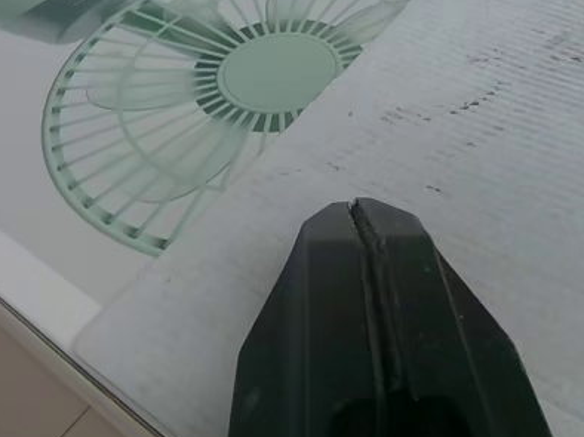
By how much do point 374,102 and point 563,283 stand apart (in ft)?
0.17

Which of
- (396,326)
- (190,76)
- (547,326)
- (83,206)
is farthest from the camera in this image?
(190,76)

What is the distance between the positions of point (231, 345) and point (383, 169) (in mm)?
43

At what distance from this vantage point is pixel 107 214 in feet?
0.36

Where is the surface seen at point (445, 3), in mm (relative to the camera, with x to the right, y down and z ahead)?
(39, -54, 142)

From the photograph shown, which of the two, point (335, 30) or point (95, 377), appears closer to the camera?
point (95, 377)

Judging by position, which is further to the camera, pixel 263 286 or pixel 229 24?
pixel 229 24

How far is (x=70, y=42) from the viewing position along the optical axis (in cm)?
14.9

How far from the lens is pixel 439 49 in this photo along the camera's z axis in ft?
0.43

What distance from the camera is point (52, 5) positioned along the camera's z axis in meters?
0.16

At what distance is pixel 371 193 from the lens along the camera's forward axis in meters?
0.11

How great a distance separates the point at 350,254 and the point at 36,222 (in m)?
0.06

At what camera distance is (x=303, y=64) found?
5.23 inches

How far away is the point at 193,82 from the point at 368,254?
0.231ft

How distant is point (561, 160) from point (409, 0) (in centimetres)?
6.3

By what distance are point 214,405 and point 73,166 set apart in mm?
60

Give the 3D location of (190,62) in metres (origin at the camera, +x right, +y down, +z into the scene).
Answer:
(-0.024, -0.037, 0.138)

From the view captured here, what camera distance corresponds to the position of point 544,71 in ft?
0.40

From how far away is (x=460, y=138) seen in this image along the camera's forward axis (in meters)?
0.11

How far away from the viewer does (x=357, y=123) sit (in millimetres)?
118

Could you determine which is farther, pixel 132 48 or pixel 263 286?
pixel 132 48

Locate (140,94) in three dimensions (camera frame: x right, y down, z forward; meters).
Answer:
(-0.034, -0.028, 0.133)

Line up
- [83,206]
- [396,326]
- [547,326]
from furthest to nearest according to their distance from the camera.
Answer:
1. [83,206]
2. [547,326]
3. [396,326]
